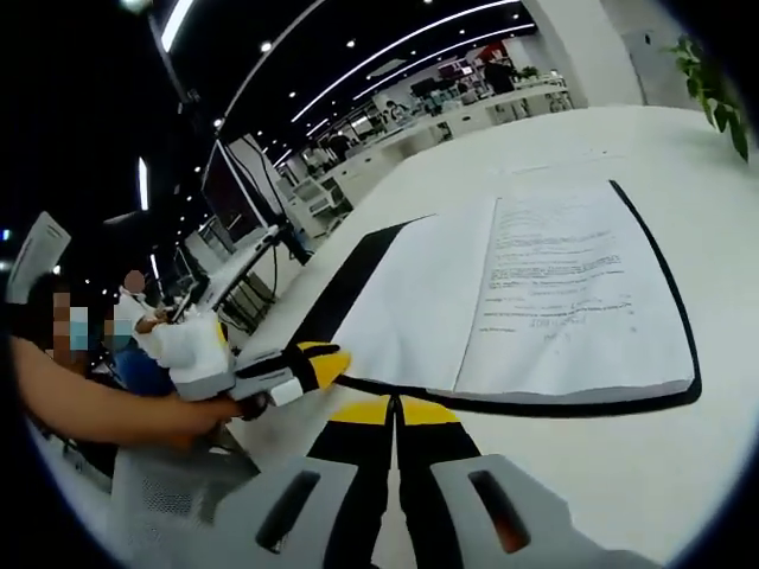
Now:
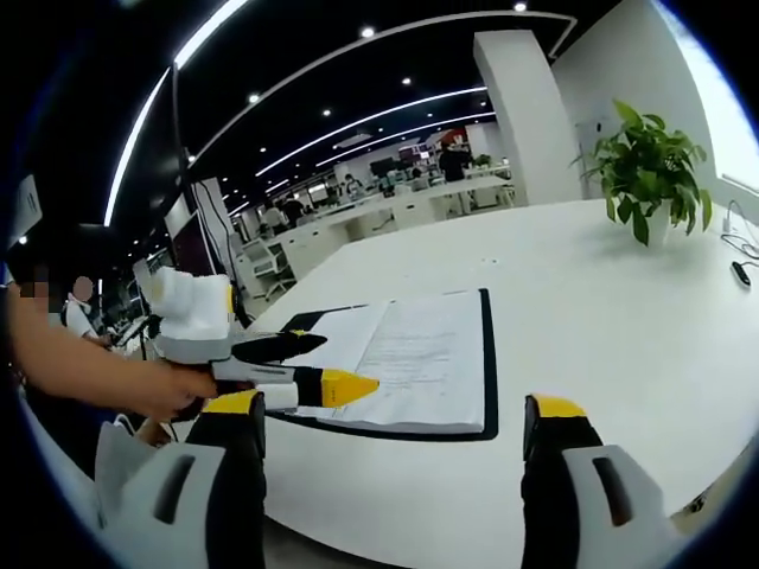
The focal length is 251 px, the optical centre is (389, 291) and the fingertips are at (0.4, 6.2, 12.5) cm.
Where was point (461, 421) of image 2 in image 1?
[676, 378]
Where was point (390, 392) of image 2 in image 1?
[552, 333]
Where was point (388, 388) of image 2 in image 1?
[545, 324]
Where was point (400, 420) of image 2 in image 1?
[583, 385]
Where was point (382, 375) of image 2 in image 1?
[528, 302]
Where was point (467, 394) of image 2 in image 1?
[668, 327]
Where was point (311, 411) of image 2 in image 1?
[414, 378]
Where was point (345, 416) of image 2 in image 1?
[480, 384]
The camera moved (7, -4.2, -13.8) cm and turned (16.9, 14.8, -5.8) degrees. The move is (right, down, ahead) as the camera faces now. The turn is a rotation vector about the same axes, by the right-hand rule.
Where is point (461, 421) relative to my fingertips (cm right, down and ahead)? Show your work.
Match in image 1: (676, 378)
Lens distortion: too large to triangulate
Depth ≈ 22.5 cm
Right of the camera ≈ 7.4 cm
Down from the camera ≈ 13.4 cm
Offset = (right, down, depth) − fingertips = (7.4, 13.4, 22.5) − (0.4, 6.2, 12.5) = (7.0, 7.2, 10.0) cm
Between the fingers? no
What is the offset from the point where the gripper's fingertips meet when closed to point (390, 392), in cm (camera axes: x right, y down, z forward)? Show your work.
Match in image 1: (552, 333)
Lens distortion: too large to triangulate
Depth ≈ 29.6 cm
Right of the camera ≈ 0.2 cm
Down from the camera ≈ 12.7 cm
Offset = (right, down, depth) − fingertips = (0.2, 12.7, 29.6) − (0.4, 6.2, 12.5) = (-0.2, 6.5, 17.1) cm
Between the fingers? no
